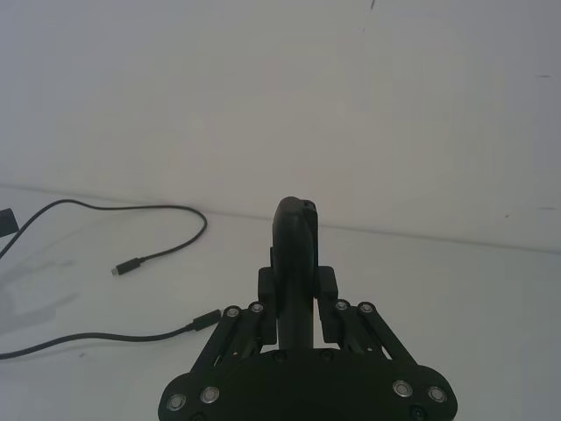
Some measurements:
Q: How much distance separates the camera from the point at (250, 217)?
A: 0.611 metres
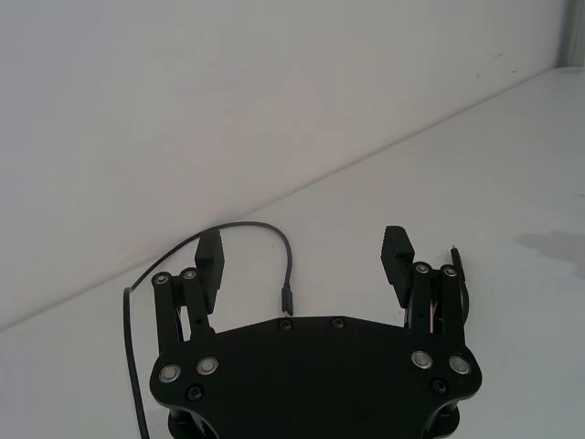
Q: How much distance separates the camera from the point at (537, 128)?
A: 0.491 metres
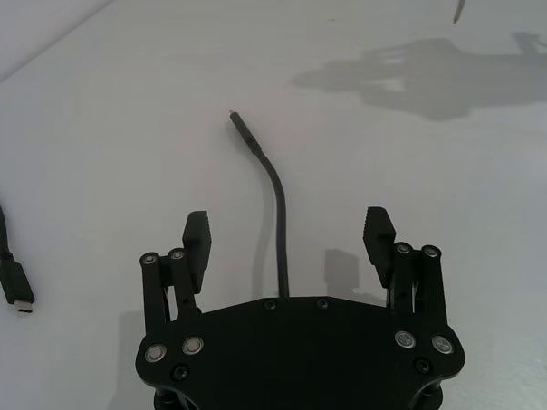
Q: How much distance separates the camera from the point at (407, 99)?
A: 0.259 metres
